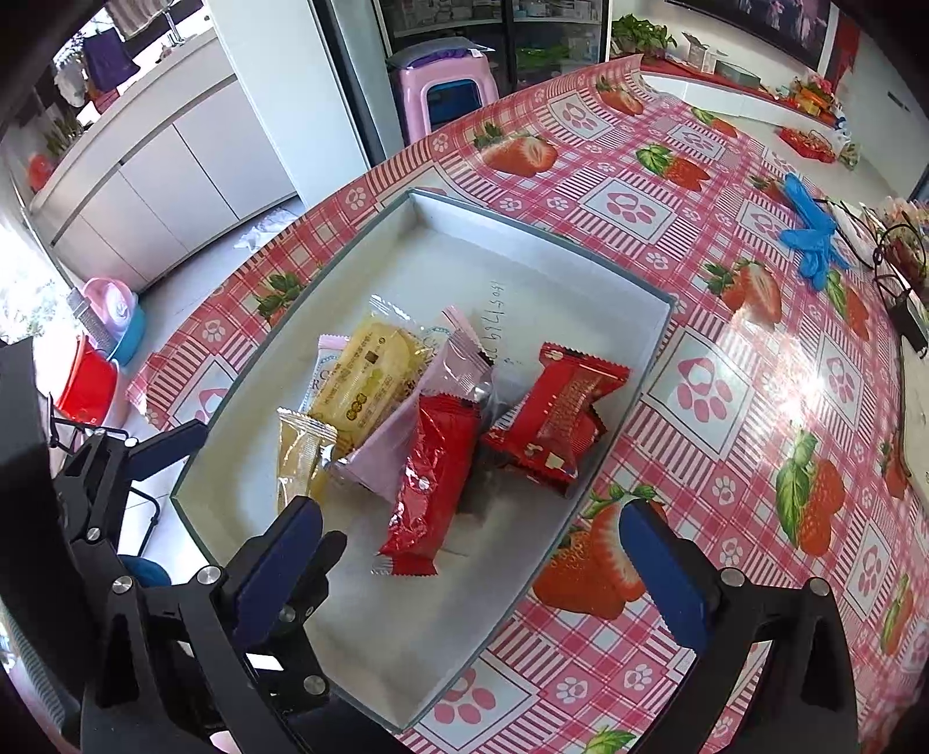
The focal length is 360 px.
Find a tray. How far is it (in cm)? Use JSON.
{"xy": [392, 642], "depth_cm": 16.3}
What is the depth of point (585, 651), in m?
0.153
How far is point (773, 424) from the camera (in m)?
0.182
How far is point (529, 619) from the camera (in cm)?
16.4
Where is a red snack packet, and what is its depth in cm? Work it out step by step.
Location: (436, 467)
Edges: (401, 481), (458, 497)
Size in pixels = √((458 - 401)² + (497 - 481)²) = 59 px
Real size ≈ 2.8 cm
Distance = focal length · real size / size in pixels = 360 · 2.8 / 59 = 17.1 cm
